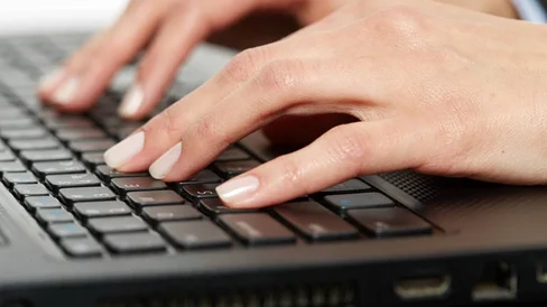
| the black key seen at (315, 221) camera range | 509 millimeters |
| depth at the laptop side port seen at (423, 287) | 486 millimeters |
